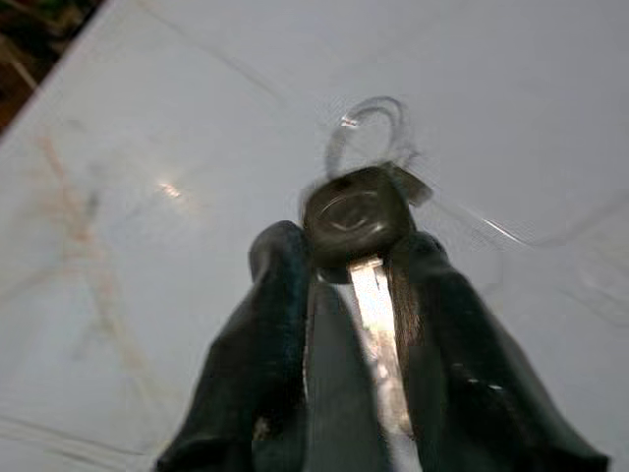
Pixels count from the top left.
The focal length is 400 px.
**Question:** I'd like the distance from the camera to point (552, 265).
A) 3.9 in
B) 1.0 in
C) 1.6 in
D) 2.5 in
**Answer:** A

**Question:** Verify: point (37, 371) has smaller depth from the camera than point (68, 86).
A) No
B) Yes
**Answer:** B

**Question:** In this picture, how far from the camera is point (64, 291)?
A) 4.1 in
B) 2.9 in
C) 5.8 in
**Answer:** C

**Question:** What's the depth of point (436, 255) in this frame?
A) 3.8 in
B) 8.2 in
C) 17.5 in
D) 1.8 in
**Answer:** A

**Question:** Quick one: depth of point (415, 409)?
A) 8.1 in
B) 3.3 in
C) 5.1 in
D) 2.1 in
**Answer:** B

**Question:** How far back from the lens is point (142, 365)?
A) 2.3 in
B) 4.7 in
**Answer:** B

